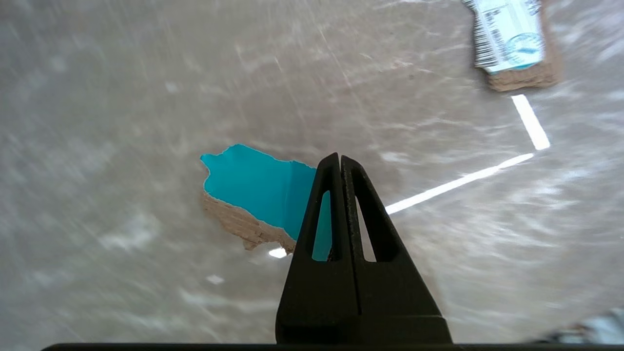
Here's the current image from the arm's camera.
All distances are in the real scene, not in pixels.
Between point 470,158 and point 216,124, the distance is 15.7cm.
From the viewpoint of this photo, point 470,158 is 18.4cm away.
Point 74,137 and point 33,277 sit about 9.4cm from each other.
